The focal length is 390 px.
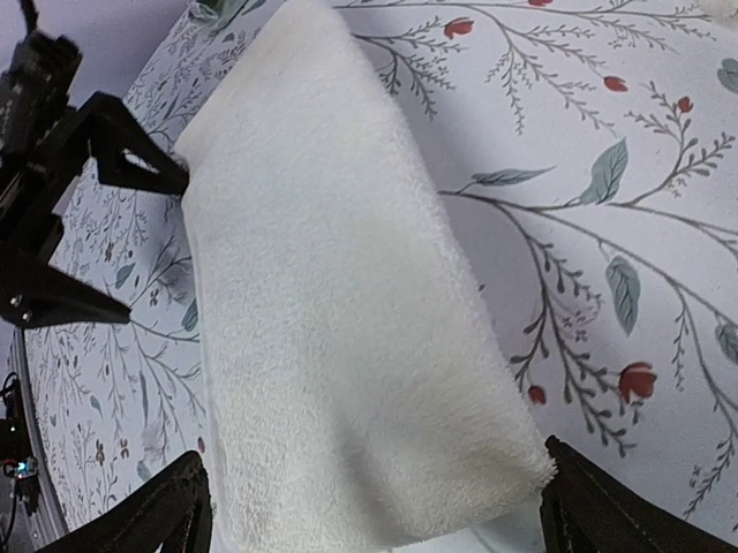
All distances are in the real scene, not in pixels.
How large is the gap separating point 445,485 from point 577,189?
0.100m

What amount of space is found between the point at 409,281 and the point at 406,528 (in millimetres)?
77

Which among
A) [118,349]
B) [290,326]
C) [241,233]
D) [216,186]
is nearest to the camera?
[290,326]

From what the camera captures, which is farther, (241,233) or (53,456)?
(53,456)

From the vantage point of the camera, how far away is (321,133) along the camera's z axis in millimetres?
164

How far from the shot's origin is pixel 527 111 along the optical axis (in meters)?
0.130

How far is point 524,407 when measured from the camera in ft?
0.311

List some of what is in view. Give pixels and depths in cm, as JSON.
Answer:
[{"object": "towel", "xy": [346, 346], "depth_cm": 13.0}]

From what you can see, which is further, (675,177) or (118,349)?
(118,349)

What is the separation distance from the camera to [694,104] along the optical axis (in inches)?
3.83

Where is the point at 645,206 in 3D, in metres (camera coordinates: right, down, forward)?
(0.086, -0.021, 0.102)

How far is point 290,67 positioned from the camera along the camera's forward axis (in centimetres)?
19.4

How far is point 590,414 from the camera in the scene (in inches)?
3.77

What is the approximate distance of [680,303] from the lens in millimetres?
90

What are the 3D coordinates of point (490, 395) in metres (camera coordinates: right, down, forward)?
(0.032, 0.033, 0.099)

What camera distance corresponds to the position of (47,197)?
0.170 meters

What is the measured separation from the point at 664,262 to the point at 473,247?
63 millimetres

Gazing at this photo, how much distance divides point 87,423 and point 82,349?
0.215 ft
